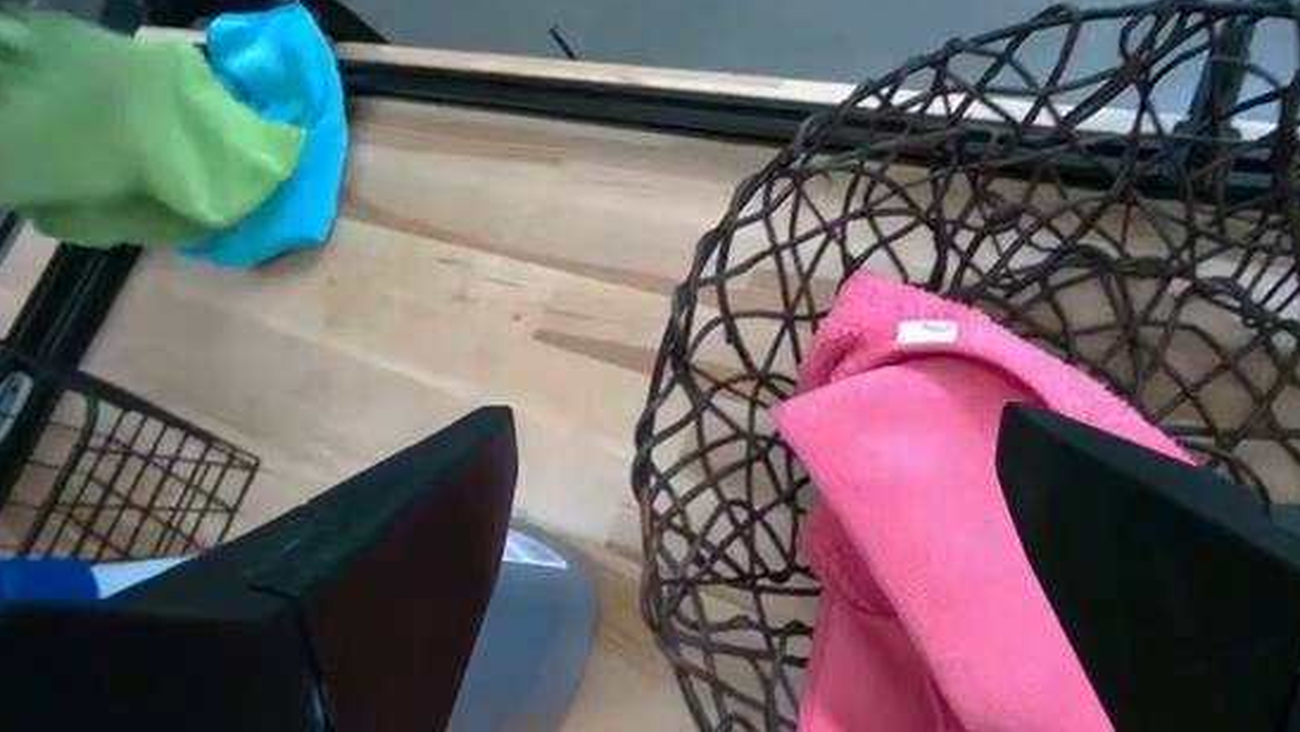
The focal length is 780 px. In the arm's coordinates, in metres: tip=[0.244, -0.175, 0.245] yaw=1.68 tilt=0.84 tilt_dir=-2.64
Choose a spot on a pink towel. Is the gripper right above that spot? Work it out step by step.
Pink towel: at (942, 647)
Going straight down, the gripper lands at: (927, 551)
Error right in the image ≈ 0.002 m
Error up in the image ≈ -0.028 m
Image right, in the arm's axes = (cos(yaw), sin(yaw)) = (cos(1.68), sin(1.68)) = (-0.109, 0.994)
Image up, in the arm's axes = (-sin(yaw), cos(yaw)) = (-0.994, -0.109)
Move = error right · image right + error up · image up = 0.002 · (-0.109, 0.994) + (-0.028) · (-0.994, -0.109) = (0.028, 0.005) m
Target = tip + move = (0.244, -0.175) + (0.028, 0.005) = (0.272, -0.170) m
Distance to move = √(0.028² + 0.005²) = 0.028 m
Lined up (within 0.02 m)? 0.028 ≥ 0.02, so no
